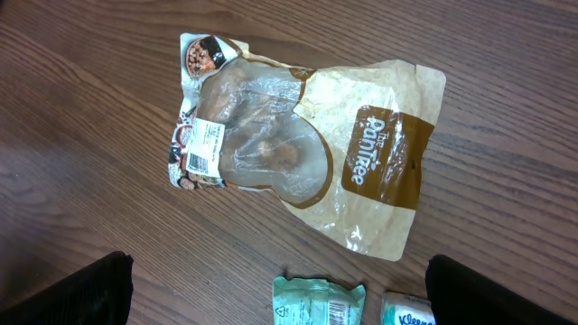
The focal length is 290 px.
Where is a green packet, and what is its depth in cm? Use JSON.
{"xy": [313, 301], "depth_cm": 24.7}
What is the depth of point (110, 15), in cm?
32.1
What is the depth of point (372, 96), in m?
0.220
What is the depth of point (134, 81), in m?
0.315
